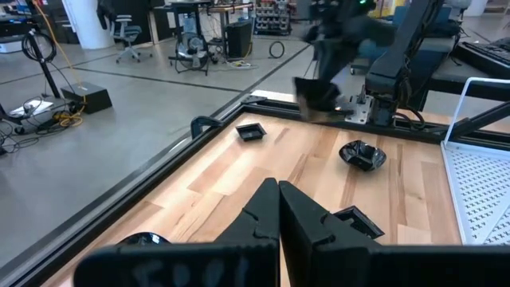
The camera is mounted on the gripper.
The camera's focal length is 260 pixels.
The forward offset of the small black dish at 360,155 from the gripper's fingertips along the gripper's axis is 15 inches.
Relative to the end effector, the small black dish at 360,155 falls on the right.
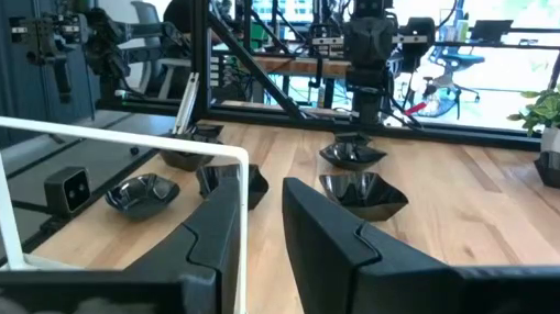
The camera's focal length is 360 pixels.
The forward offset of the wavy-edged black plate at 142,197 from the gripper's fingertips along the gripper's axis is 11 inches.
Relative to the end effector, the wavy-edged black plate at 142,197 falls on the left.
